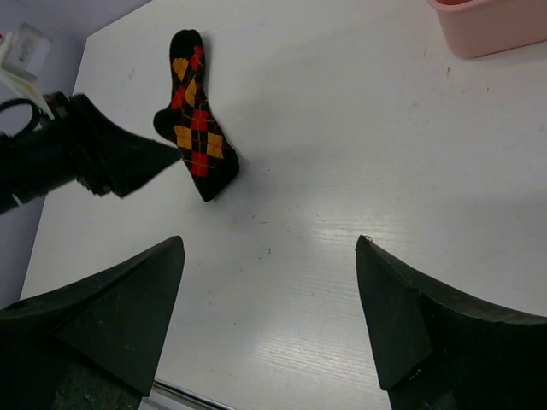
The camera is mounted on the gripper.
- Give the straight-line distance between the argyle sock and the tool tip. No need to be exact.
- My estimate: 43 centimeters.
